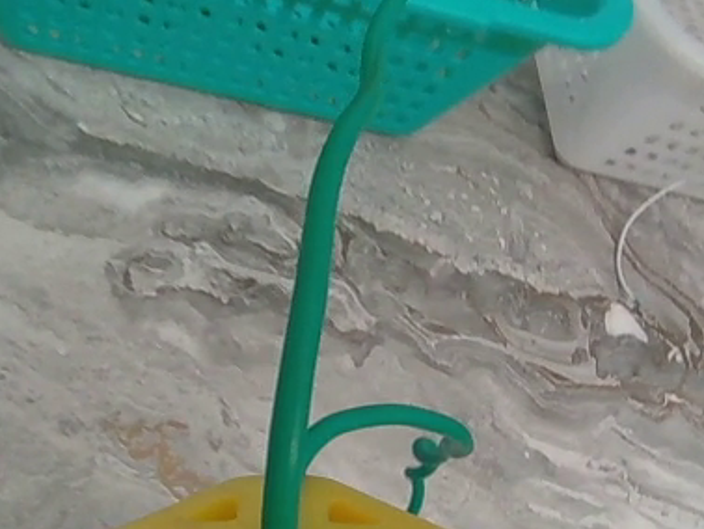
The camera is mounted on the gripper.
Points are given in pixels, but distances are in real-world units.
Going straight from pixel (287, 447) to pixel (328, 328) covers 20.7 cm.
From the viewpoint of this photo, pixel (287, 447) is 7.3 cm away.
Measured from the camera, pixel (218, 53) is 27.9 cm away.
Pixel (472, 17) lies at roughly 23.4 cm from the camera.
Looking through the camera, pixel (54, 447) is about 22.1 cm away.
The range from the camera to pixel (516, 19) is 24.1 cm.
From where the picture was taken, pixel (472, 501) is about 26.8 cm away.
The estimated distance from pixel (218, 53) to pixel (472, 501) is 19.2 cm.
